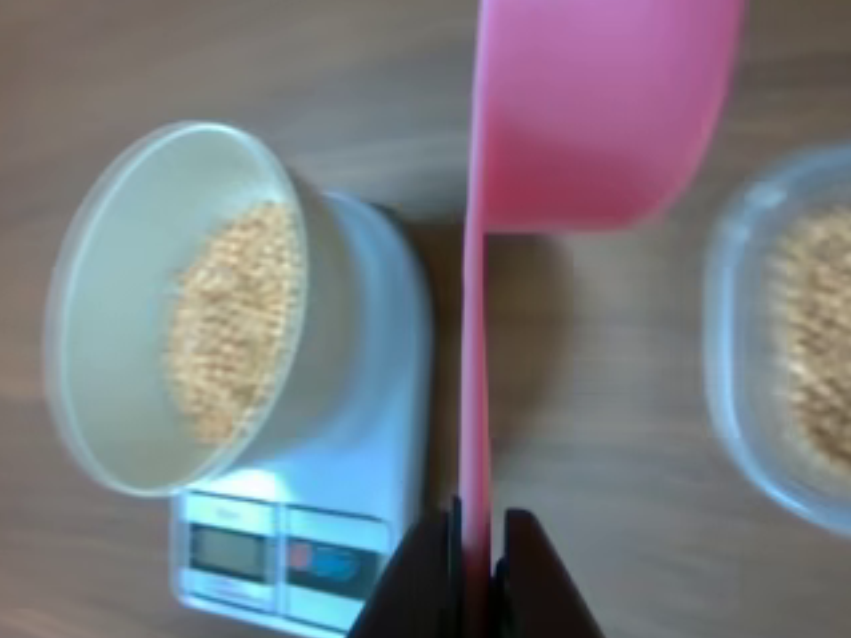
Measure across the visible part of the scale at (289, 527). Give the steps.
Actual size ≈ 20.2 cm
Edge pixels: (239, 617), (417, 264)
Size in the image = √((417 − 239)² + (617 − 264)²) = 395 px
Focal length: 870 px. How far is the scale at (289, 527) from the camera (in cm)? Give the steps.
Distance from the camera = focal length × actual size ÷ size in the image = 870 × 20.2 ÷ 395 = 44.5 cm
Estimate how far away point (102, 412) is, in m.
0.42
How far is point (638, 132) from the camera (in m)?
0.11
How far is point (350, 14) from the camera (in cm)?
51.2
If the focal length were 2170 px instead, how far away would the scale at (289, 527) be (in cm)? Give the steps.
Distance from the camera = focal length × actual size ÷ size in the image = 2170 × 20.2 ÷ 395 = 111.0 cm
